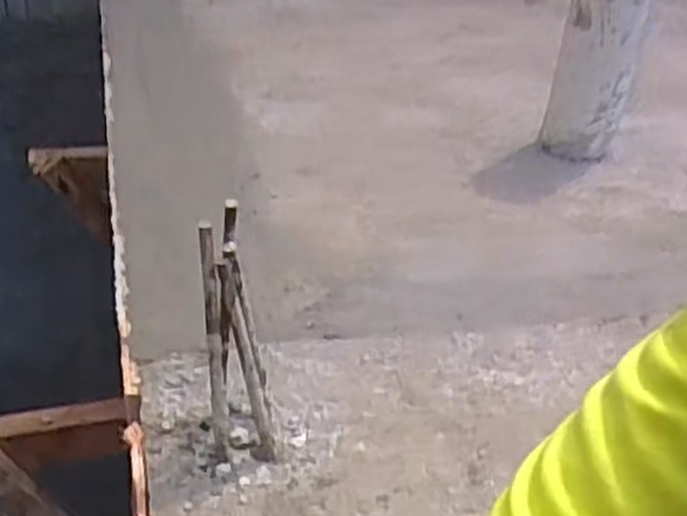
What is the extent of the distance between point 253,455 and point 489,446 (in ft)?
0.58

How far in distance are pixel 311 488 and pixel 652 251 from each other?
47.7 cm

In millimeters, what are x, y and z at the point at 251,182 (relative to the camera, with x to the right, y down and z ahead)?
(-109, -87, 1050)

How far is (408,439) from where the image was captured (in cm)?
67.6

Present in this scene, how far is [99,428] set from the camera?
1242 mm

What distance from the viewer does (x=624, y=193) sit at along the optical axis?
3.440ft

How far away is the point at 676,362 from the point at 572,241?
0.65 meters

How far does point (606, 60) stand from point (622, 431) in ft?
2.49

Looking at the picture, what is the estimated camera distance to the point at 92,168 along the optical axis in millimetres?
2027

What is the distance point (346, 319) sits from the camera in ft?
2.69

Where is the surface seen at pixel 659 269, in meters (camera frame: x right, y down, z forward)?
(0.305, 0.012, 0.871)

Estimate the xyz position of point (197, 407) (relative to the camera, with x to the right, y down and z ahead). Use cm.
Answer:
(-11.4, 11.7, 68.5)

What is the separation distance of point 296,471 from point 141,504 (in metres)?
0.11

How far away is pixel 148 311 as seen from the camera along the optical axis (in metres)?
0.81

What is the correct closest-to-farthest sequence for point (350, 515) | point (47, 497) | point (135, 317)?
point (350, 515) → point (135, 317) → point (47, 497)

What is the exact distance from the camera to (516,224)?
100.0 centimetres

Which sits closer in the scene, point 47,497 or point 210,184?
point 210,184

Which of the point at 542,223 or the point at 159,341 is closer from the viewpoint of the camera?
the point at 159,341

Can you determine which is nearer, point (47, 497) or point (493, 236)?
point (493, 236)

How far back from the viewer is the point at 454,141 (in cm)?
116.5

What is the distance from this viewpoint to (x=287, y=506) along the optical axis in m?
0.61

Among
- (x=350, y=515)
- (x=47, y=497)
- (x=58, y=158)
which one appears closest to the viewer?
(x=350, y=515)

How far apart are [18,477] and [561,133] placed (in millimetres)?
860
